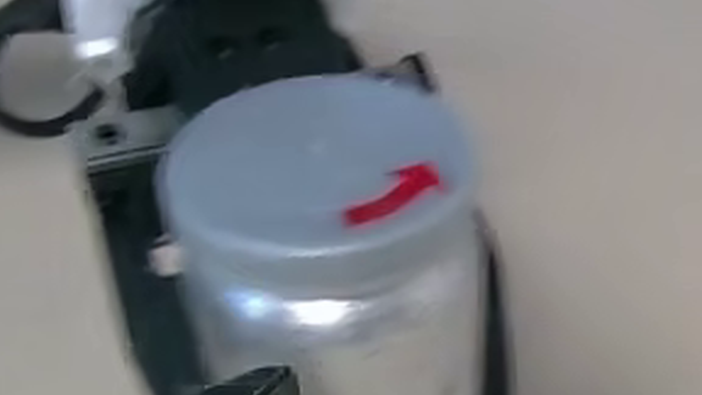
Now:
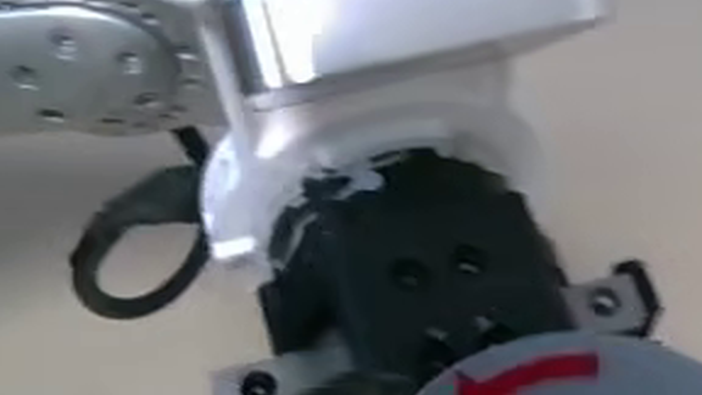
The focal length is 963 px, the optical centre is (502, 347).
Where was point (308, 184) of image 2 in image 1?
out of view
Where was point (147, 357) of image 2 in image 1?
[74, 238]
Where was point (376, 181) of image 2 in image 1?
out of view
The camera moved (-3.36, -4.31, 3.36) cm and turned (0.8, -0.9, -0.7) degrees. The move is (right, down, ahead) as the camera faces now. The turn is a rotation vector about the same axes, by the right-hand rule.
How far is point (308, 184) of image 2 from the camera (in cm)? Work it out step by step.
Match in image 1: out of view, so can't triangulate
Estimated depth ~ 15.6 cm
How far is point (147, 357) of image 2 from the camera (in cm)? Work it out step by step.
Match in image 1: (74, 238)
Lens distortion: small
Corrected for the turn = (74, 238) rotated by (-0.8, 0.9, 0.7) degrees = (94, 247)
Parallax in y = 247 - 357 = -110 px
Pixels from centre = 247 - 347 = -100 px
Depth = (focal length * move down - pixels from centre * move ahead) / parallax = (963 * (-4.31) - (-100) * 3.36) / (-110) = (-4150.53 - (-336)) / (-110) = -3814.53 / (-110) = 34.7 cm
